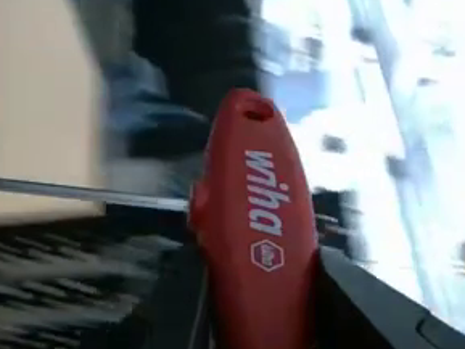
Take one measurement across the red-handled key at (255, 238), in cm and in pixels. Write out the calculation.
Real size: about 2.3 cm
Opposite edges: (203, 251), (314, 225)
Size in pixels = sqrt((314 - 203)^2 + (251 - 225)^2) = 114 px
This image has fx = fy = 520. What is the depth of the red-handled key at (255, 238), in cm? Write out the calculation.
Depth = focal length * real size / size in pixels = 520 * 2.3 / 114 = 10.5 cm
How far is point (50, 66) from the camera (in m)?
1.10
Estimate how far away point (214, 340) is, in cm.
9.3
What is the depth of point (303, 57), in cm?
401.0
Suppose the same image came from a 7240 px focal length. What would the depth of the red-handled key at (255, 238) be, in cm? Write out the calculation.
Depth = focal length * real size / size in pixels = 7240 * 2.3 / 114 = 146.1 cm
